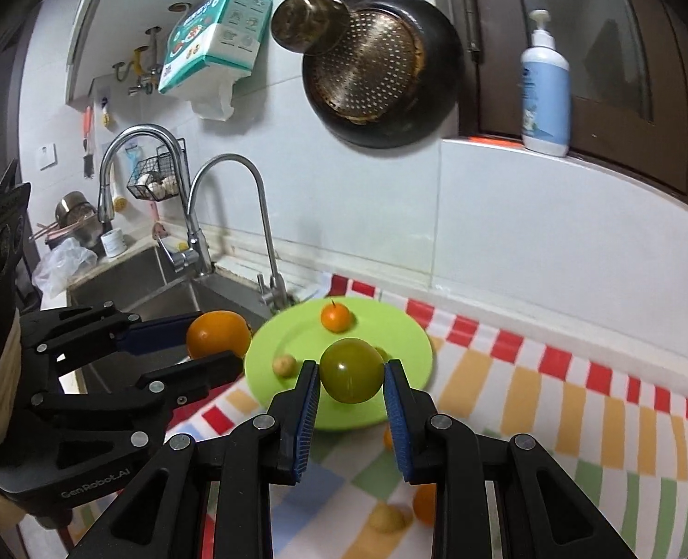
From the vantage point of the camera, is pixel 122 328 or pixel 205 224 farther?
pixel 205 224

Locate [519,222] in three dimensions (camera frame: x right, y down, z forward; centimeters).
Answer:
(20.3, -6.9, 28.1)

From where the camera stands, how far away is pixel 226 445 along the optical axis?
0.064m

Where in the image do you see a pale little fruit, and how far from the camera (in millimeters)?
[283,365], 291 millimeters

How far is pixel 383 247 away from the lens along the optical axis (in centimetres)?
41.4

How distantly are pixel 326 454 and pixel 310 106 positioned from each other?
449mm

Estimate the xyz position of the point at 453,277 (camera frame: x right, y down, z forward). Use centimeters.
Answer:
(14.8, -0.4, 36.6)

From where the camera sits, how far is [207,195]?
645 mm

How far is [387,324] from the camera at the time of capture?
1.212 ft

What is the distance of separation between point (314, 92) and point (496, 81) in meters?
0.243

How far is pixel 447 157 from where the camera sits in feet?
0.989

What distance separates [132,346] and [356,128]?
0.326 meters

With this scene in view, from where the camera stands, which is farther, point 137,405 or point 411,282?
point 411,282

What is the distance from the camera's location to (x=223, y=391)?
0.957 ft

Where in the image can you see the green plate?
(407, 344)

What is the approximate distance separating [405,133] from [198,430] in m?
0.403

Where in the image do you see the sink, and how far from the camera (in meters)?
(171, 293), 0.572 meters

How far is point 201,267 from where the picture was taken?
59.5cm

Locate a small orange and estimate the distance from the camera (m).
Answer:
(334, 317), 0.360 m

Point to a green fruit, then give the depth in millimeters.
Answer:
(350, 375), 110 millimeters

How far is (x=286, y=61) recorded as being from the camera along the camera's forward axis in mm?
354

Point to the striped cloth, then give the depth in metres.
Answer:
(555, 390), 0.250 metres

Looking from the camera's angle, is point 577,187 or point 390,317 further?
point 390,317
